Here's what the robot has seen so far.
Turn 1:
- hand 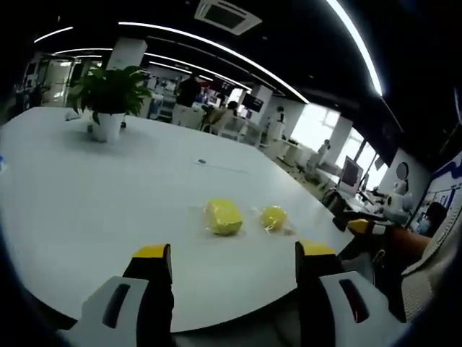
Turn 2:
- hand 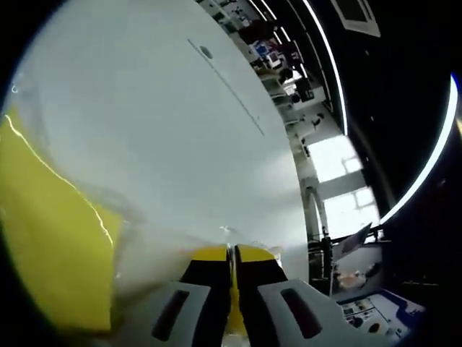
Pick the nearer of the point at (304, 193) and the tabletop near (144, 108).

tabletop near (144, 108)

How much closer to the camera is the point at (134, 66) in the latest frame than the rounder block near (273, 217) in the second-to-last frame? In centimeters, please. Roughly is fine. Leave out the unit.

36

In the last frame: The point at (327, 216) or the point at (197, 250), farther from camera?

point at (327, 216)

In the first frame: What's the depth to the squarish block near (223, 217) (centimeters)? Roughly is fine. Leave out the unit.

36

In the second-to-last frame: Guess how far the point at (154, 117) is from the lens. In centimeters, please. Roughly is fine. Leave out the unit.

282

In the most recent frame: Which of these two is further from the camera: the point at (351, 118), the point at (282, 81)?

point at (351, 118)

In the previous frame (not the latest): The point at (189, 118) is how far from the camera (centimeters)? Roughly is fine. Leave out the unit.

296

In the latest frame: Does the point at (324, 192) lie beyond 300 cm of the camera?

yes

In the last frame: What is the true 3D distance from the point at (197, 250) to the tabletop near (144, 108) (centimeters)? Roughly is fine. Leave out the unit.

12

